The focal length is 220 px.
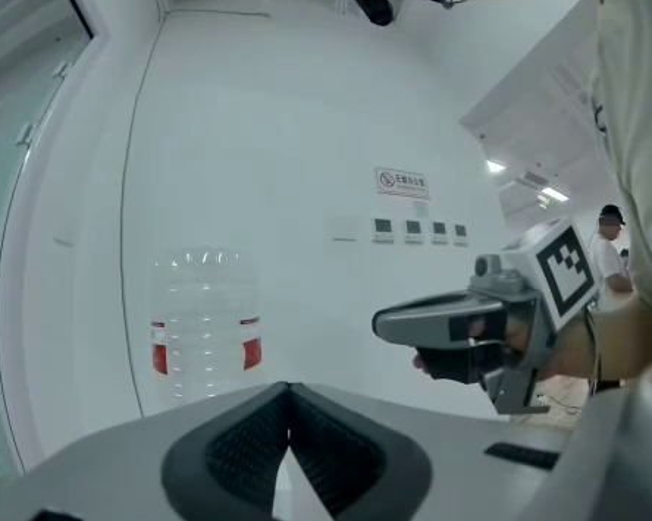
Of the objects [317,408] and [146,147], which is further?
[146,147]

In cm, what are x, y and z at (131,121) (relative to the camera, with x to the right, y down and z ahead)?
(-77.8, -62.1, 62.8)

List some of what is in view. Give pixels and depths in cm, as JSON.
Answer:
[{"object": "bottle", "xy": [207, 320], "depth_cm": 35.8}]

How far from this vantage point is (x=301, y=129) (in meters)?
0.833

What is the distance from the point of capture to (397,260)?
840 mm

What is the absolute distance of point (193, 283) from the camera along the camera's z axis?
13.94 inches

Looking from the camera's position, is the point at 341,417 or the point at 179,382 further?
the point at 179,382

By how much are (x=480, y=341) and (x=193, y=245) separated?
73.4cm

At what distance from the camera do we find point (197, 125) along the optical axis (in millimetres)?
712

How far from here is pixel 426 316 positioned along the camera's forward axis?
170 millimetres

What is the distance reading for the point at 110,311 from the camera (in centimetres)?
49.9

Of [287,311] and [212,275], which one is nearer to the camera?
[212,275]

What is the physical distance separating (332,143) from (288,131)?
0.182m

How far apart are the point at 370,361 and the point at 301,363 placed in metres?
0.246

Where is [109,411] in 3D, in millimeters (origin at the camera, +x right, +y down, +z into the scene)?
(-708, 517, 424)

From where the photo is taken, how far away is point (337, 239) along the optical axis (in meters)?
0.783

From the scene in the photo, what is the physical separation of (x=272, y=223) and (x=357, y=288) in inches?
14.39

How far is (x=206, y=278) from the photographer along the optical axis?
1.207 feet
